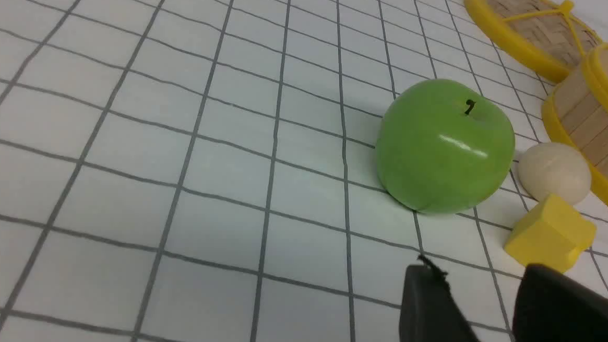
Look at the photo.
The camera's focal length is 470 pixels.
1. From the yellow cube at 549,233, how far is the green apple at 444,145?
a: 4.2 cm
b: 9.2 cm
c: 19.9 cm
b
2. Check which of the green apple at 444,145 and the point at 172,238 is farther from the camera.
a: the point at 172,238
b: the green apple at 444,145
b
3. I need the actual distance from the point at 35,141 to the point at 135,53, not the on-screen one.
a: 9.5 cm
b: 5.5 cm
a
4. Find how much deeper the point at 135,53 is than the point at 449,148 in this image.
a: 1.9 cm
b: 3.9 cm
b
